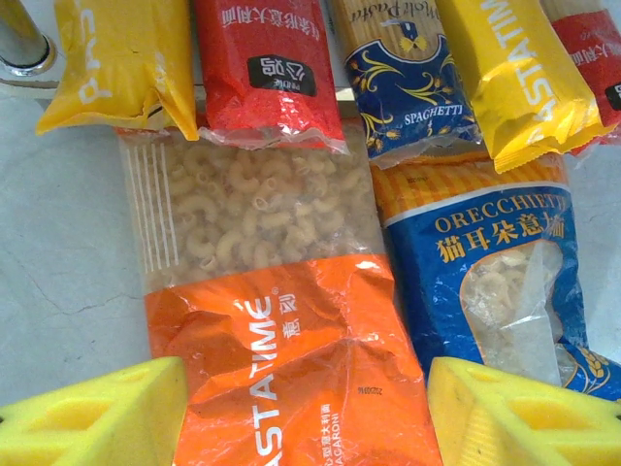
To crop the red spaghetti pack near column 268, row 82 out of this picture while leaving the yellow pack near column 128, row 49 in, which edge, left or right, should the crop come from?
[A] left
[B] right
[B]
Which way does the red spaghetti pack near column 268, row 82 slide in the picture if it's pulled away from the yellow pack near column 128, row 49, left or right?
[A] right
[B] left
[A]
